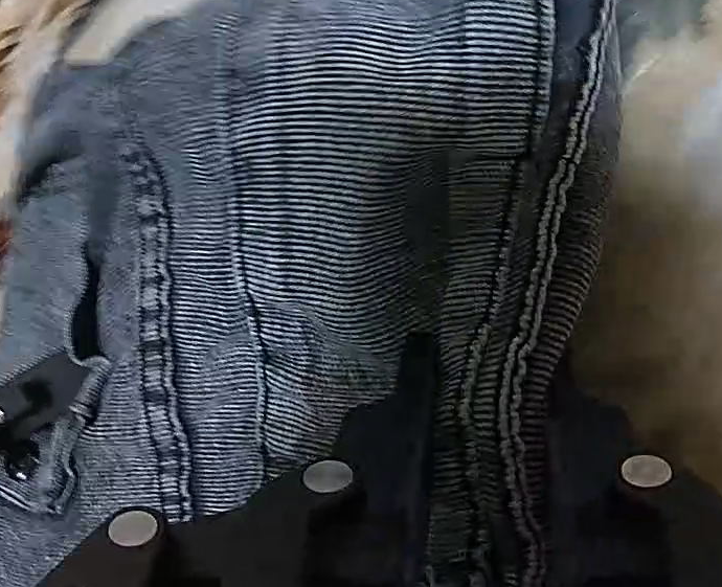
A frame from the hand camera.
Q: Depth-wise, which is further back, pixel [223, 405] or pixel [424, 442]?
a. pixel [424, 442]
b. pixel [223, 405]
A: b
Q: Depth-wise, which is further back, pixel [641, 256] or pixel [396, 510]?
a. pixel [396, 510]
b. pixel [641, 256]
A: b
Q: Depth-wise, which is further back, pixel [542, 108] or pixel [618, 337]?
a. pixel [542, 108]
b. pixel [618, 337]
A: b
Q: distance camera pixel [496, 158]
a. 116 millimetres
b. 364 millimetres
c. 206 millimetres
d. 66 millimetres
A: a
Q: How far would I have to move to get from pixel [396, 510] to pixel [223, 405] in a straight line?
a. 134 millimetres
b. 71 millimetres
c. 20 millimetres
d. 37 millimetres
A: b
